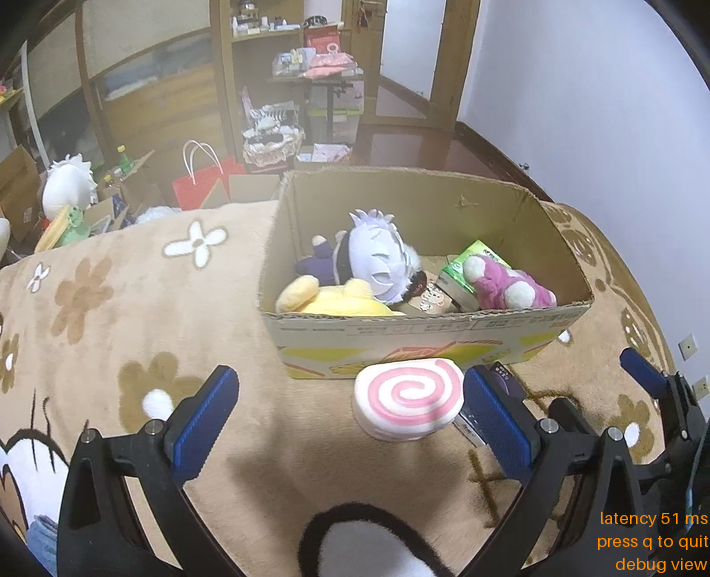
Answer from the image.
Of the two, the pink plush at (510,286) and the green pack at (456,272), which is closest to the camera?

The pink plush

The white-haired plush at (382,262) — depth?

20.0 cm

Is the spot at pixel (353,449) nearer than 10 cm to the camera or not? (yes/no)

No

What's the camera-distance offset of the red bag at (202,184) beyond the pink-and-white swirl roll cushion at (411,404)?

50.1 cm

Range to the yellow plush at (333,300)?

16.5 cm

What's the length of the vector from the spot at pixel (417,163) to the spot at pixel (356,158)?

34.9 cm

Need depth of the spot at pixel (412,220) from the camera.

26.3 cm

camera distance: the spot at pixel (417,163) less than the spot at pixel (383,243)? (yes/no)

No

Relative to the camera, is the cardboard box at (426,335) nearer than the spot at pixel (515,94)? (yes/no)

Yes

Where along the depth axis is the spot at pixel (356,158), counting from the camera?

137.0 cm

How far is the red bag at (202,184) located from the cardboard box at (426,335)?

77.1 cm

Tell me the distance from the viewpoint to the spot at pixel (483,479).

16.9 cm

